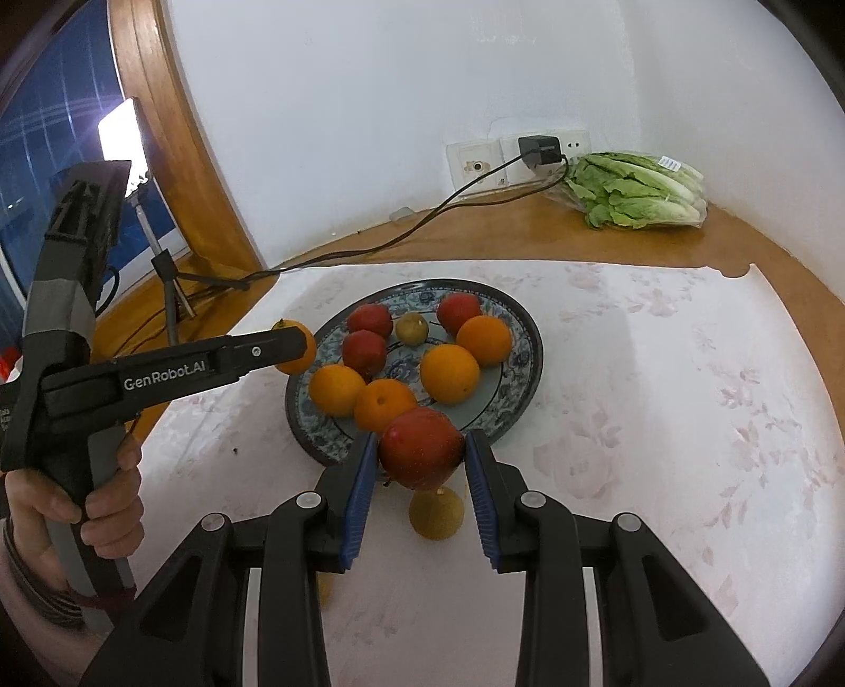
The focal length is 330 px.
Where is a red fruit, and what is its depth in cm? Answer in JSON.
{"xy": [421, 447], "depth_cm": 11.0}
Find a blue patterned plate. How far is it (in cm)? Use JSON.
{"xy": [506, 390], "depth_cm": 18.6}
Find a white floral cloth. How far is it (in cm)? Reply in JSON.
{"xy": [682, 404], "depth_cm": 15.0}
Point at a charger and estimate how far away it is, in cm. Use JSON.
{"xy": [538, 149], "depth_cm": 36.4}
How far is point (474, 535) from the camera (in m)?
0.14
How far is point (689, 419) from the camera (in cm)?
14.1
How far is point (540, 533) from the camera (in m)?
0.06
